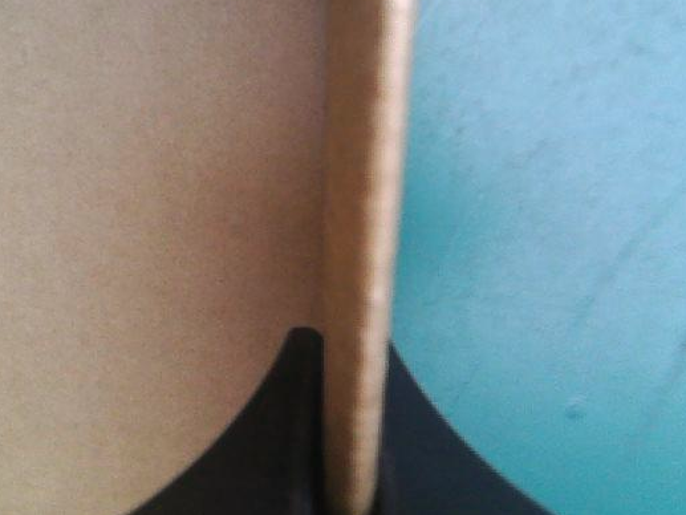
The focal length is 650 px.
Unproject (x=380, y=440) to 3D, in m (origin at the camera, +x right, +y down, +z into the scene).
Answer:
(0.005, 0.023, 0.084)

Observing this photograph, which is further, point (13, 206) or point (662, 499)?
point (662, 499)

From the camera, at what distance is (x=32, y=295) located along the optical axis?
0.579 ft

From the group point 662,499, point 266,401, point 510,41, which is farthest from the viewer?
point 662,499

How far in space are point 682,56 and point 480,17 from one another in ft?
0.17

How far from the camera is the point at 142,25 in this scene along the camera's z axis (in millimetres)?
150

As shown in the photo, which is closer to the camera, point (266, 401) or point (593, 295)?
point (266, 401)

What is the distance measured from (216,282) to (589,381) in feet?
0.35

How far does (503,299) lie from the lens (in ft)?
0.60

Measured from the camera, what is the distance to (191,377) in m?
0.18

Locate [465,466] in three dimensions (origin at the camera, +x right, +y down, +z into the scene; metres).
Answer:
(0.014, 0.024, 0.079)

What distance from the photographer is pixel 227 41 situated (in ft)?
0.50

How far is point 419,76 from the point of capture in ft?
0.54

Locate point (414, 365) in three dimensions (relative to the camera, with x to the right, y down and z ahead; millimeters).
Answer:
(20, 30, 189)

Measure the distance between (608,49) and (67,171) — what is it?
0.14 metres

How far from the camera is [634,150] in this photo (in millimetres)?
169

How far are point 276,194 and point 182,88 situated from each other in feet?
0.11

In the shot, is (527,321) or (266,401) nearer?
(266,401)

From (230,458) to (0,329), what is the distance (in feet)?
0.42

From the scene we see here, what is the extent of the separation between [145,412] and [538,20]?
14.8 centimetres

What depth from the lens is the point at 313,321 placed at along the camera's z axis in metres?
0.18

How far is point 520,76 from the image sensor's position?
0.537 ft

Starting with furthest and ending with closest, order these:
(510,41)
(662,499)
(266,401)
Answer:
(662,499) → (510,41) → (266,401)
